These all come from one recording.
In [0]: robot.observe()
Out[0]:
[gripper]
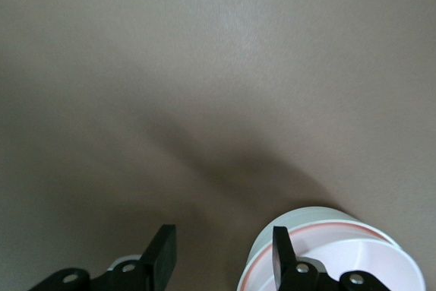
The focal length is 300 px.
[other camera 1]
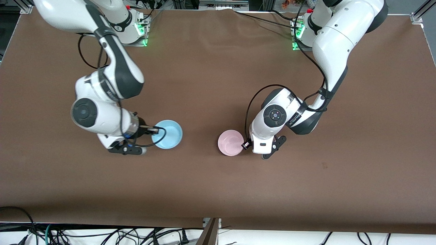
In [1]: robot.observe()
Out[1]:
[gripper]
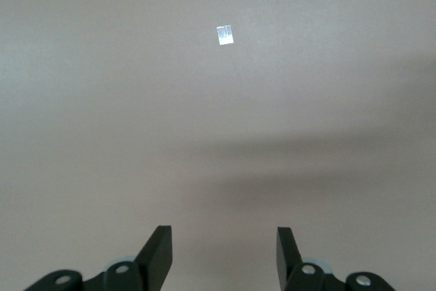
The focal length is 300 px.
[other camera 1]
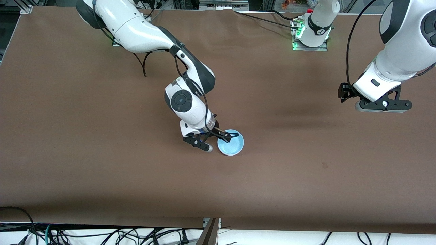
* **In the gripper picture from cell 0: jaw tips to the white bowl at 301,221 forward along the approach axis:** 2.8 centimetres.
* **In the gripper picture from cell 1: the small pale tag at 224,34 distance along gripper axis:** 35.1 centimetres.
